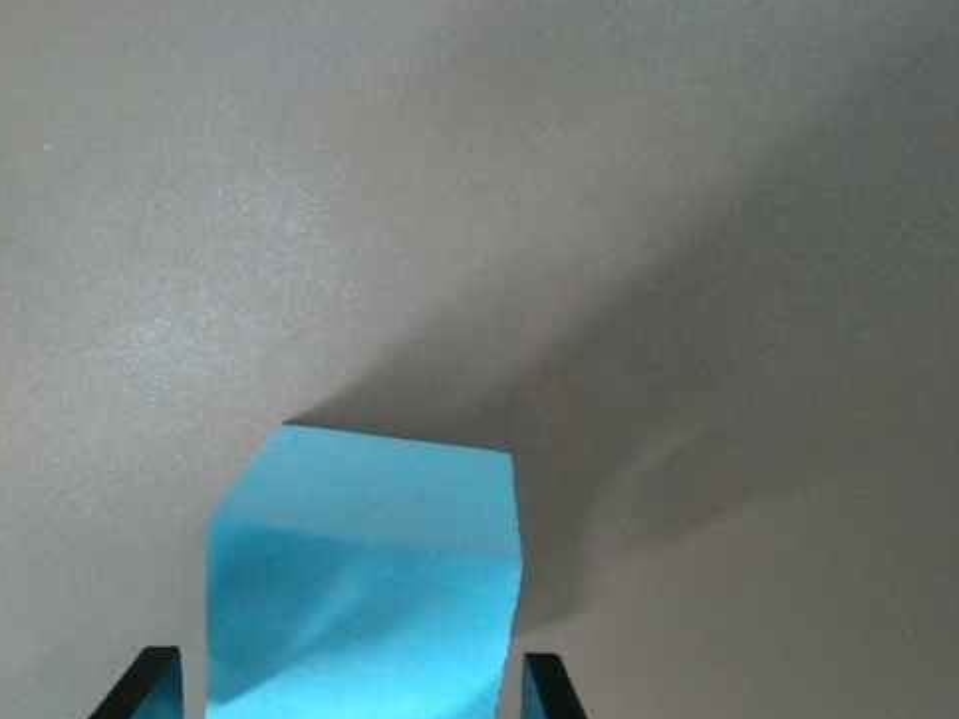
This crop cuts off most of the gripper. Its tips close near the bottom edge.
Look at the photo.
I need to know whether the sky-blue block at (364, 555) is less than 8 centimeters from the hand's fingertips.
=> Yes.
